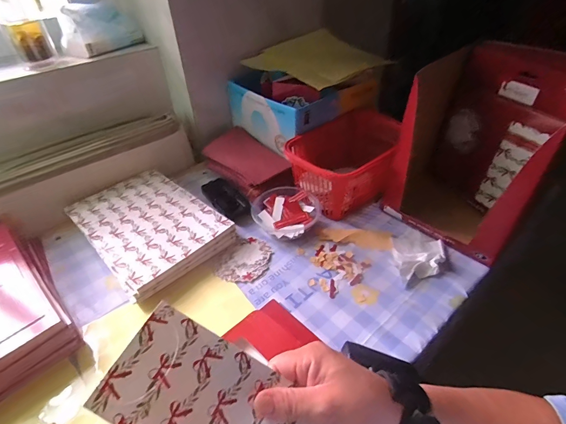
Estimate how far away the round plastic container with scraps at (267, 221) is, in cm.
57.4
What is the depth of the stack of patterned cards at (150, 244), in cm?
57.0
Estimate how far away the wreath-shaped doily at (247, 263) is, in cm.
52.5
